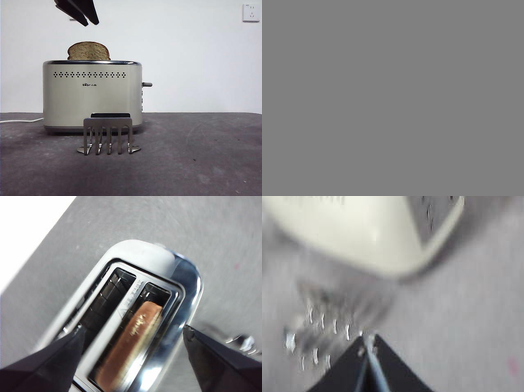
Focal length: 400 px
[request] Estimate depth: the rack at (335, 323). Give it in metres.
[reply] Approx. 0.471 metres
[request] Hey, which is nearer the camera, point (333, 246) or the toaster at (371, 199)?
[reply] The toaster at (371, 199)
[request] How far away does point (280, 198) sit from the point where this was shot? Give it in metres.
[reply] Approx. 0.447 metres
